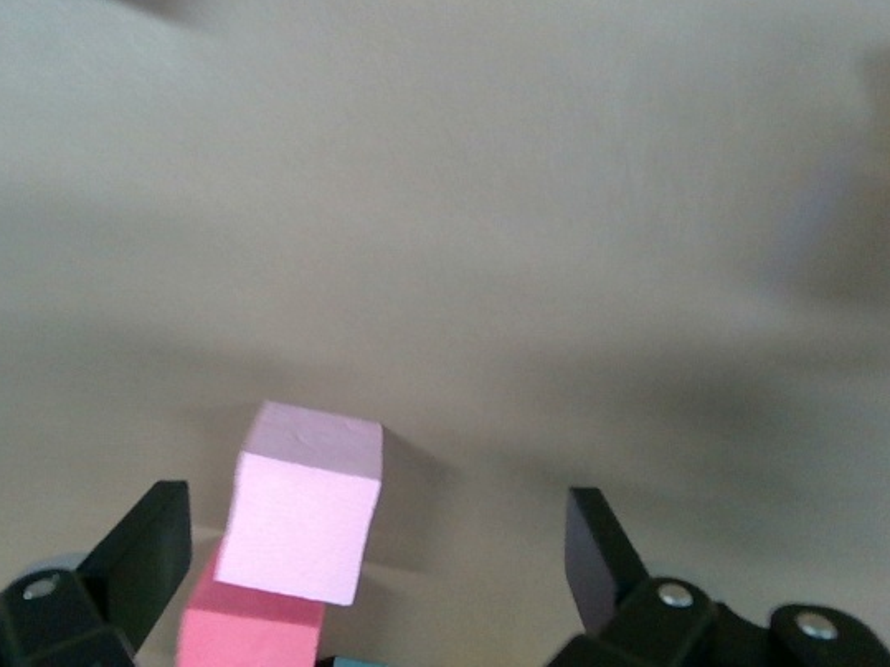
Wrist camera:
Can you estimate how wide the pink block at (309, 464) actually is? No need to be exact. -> 6 cm.
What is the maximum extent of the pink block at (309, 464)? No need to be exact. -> 8 cm.
